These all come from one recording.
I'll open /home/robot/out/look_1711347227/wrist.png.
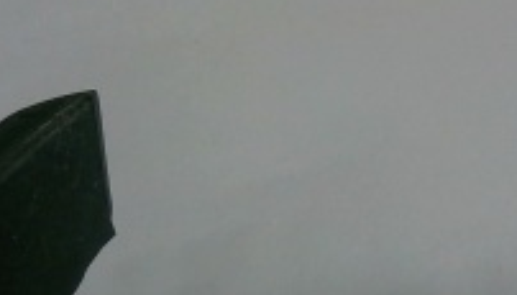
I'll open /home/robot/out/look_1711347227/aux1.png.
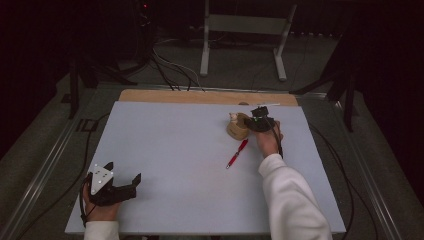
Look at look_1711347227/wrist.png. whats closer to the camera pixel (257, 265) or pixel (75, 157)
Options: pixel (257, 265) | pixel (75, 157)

pixel (75, 157)

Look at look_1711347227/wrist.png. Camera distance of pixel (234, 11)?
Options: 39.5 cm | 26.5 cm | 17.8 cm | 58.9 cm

26.5 cm

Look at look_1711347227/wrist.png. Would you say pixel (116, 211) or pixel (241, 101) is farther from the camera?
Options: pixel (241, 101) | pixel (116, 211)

pixel (241, 101)

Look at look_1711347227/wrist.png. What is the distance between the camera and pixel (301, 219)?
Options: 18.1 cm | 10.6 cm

18.1 cm

